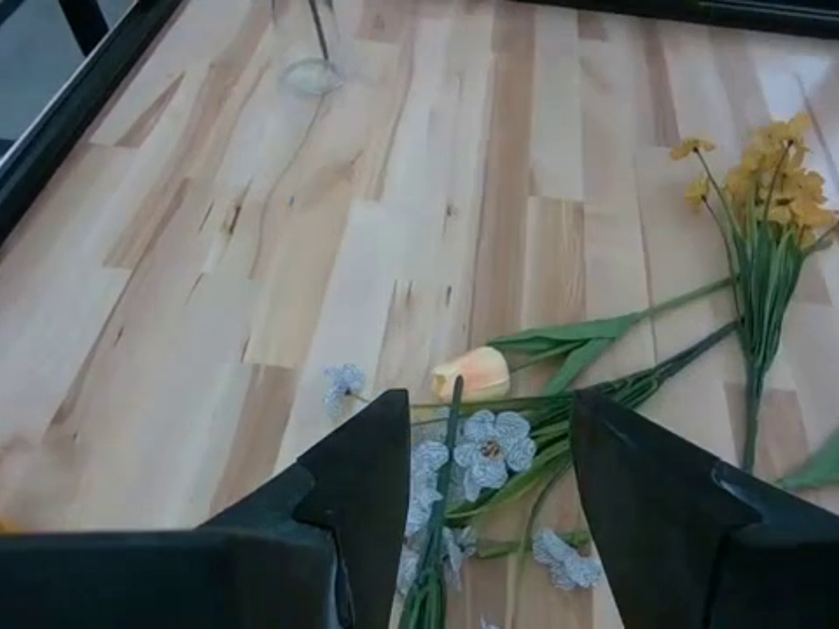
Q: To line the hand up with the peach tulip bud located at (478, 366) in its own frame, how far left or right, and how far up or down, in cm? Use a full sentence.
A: To center the peach tulip bud located at (478, 366) on the tool axis, the gripper moves 1.1 centimetres right and 8.0 centimetres down.
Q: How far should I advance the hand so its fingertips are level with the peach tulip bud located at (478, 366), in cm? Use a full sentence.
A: The axial distance from the jaws to the peach tulip bud located at (478, 366) is 20.1 centimetres.
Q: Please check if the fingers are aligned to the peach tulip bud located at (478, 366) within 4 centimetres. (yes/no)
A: no
